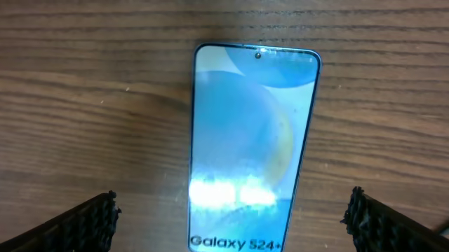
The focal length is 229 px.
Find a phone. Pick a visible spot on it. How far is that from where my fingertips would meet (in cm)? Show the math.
Where the fingertips would meet: pixel (222, 207), depth ~ 9.5 cm
Phone: pixel (249, 141), depth ~ 14.8 cm
Forward = object depth - fingertip depth = 14.8 - 9.5 = 5.3 cm
Right of the fingertips ~ 1.7 cm
Down from the fingertips ~ -2.4 cm
Distance = sqrt(forward**2 + right**2 + down**2) = sqrt(5.3**2 + 1.7**2 + (-2.4)**2) = 6.1 cm
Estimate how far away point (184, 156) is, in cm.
16.0
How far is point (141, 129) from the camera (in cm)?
15.4
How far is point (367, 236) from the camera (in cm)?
8.6
